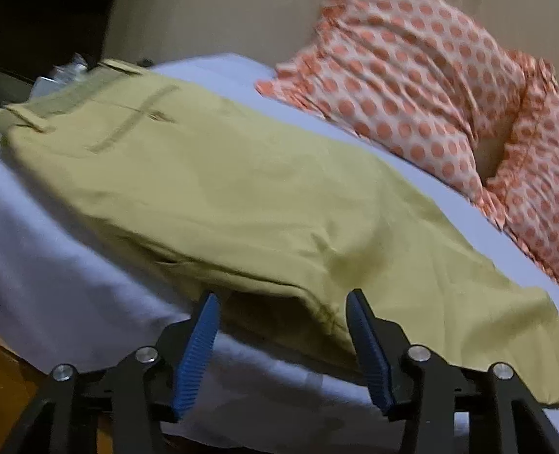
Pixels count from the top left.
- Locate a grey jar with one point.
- grey jar not visible
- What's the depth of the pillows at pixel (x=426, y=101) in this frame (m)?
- approx. 0.473 m
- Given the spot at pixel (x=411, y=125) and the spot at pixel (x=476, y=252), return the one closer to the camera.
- the spot at pixel (x=476, y=252)
